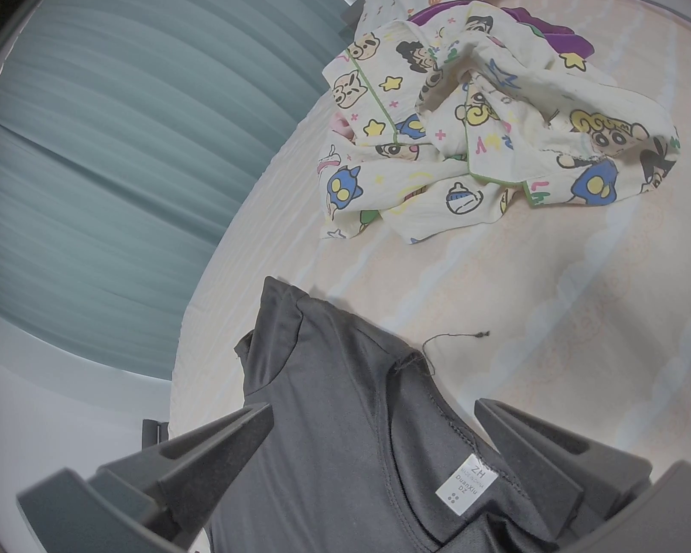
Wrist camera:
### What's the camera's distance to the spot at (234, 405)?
30.7 centimetres

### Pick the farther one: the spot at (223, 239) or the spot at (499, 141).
the spot at (223, 239)

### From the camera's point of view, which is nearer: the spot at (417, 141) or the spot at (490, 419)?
the spot at (490, 419)

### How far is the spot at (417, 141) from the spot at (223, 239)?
103.7 centimetres

